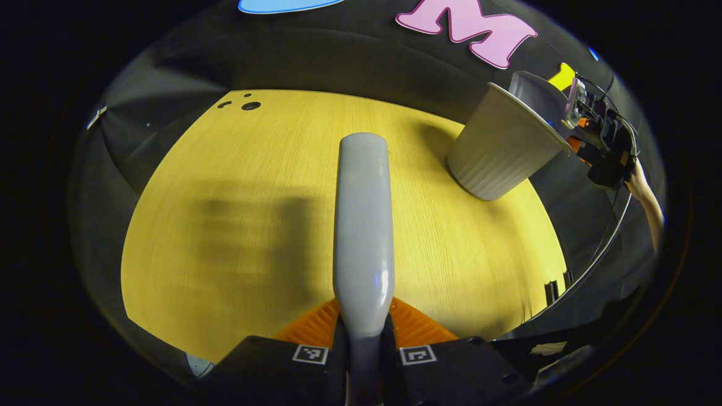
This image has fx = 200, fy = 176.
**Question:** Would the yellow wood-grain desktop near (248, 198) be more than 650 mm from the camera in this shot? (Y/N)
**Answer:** N

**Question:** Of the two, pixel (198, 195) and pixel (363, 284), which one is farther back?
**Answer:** My answer is pixel (198, 195).

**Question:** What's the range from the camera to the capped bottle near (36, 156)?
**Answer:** The camera can't see the capped bottle from here.

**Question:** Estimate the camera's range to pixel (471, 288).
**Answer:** Close to 265 mm.

